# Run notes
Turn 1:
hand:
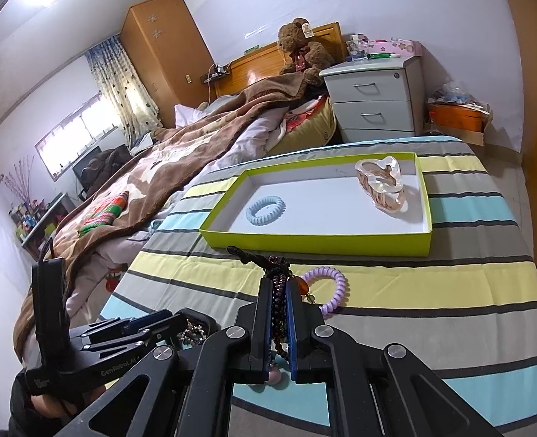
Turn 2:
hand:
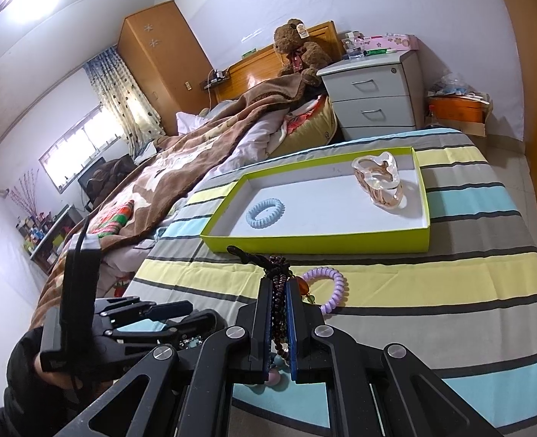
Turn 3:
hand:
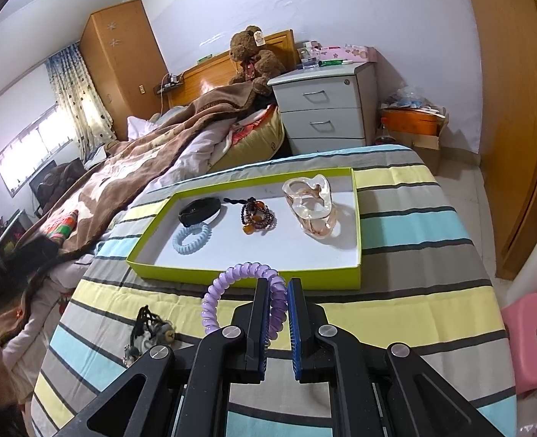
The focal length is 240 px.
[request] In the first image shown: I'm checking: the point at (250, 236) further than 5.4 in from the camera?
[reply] yes
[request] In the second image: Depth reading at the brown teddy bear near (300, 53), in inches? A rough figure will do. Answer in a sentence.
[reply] The distance from the camera to the brown teddy bear near (300, 53) comes out to 41 in.
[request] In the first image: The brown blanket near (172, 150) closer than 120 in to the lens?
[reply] yes
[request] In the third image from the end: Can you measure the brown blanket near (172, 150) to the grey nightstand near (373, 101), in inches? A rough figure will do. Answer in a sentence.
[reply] The brown blanket near (172, 150) and the grey nightstand near (373, 101) are 44 in apart.
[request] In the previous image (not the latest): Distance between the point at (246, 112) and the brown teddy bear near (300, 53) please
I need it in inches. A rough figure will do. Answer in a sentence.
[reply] The distance of the point at (246, 112) from the brown teddy bear near (300, 53) is about 18 in.
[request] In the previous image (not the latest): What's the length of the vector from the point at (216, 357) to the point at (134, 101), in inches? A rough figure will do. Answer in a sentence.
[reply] Taking depth into account, the point at (216, 357) and the point at (134, 101) are 120 in apart.
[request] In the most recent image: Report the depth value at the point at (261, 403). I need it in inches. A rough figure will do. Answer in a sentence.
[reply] The point at (261, 403) lies at roughly 5 in from the camera.
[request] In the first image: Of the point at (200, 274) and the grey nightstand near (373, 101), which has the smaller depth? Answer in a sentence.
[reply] Between the point at (200, 274) and the grey nightstand near (373, 101), the lens is nearest to the point at (200, 274).
